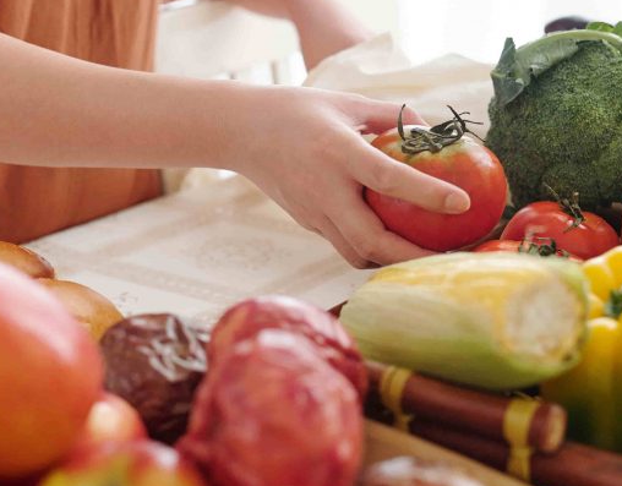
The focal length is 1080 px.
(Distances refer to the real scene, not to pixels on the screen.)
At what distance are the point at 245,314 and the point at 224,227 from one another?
0.65 meters

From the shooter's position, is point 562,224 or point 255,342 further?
point 562,224

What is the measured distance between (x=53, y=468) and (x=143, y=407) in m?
0.10

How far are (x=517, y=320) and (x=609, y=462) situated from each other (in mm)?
94

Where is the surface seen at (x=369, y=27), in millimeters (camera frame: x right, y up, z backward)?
(101, 370, -1869)

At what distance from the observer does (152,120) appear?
1.01 meters

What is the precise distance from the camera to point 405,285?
68cm

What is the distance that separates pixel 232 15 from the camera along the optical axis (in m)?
1.68

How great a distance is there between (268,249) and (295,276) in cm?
9

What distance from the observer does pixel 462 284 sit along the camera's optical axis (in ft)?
2.08

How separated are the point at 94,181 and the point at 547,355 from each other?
2.82 feet

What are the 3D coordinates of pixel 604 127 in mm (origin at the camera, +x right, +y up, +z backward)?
(280, 110, -1017)

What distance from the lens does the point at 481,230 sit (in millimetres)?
967

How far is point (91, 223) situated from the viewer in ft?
4.28

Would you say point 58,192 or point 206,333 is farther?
point 58,192

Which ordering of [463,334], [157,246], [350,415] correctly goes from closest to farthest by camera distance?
[350,415]
[463,334]
[157,246]

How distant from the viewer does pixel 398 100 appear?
1236 millimetres

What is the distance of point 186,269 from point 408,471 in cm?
62

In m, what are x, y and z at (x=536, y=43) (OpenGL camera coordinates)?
(0.23, 0.20, -1.09)

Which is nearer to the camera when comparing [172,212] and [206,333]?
[206,333]

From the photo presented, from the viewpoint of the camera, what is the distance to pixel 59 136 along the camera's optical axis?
1038mm

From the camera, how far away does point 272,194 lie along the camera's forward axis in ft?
3.30

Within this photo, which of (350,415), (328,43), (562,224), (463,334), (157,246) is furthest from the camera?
(328,43)
